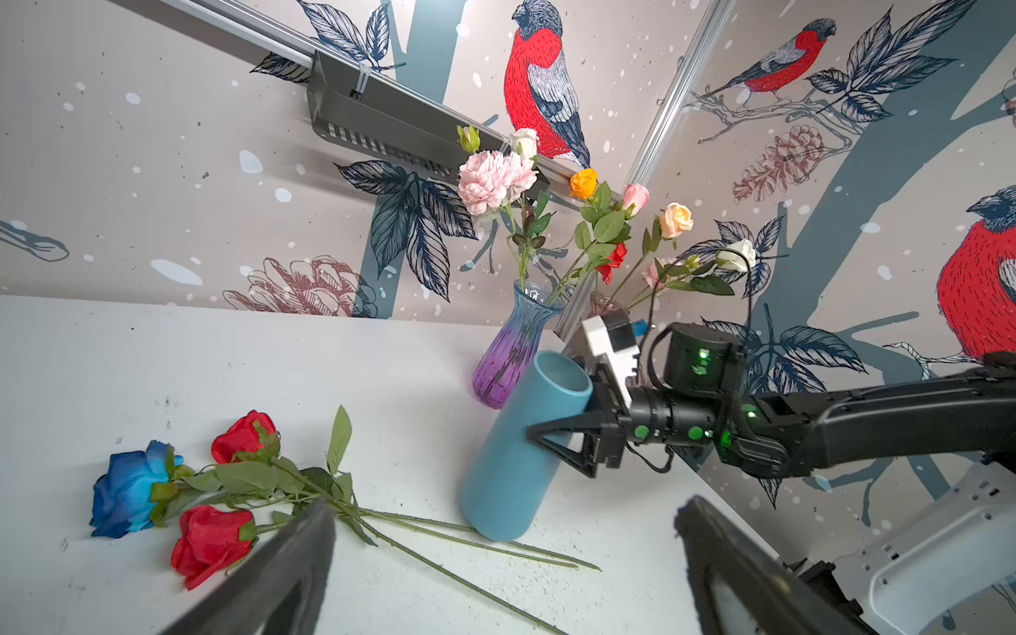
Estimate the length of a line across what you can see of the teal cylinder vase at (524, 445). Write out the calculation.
Actual span ≈ 22.5 cm
Edges: (481, 533), (568, 358)
Apparent span = √((568 - 481)² + (533 - 358)²) = 195 px
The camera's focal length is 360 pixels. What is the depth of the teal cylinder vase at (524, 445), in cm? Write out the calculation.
Depth = focal length × actual span / apparent span = 360 × 22.5 / 195 = 41.5 cm
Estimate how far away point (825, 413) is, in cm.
34.9
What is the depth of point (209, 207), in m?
0.56
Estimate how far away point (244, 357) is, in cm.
54.7
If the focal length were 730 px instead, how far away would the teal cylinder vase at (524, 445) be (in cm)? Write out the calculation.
Depth = focal length × actual span / apparent span = 730 × 22.5 / 195 = 84.2 cm
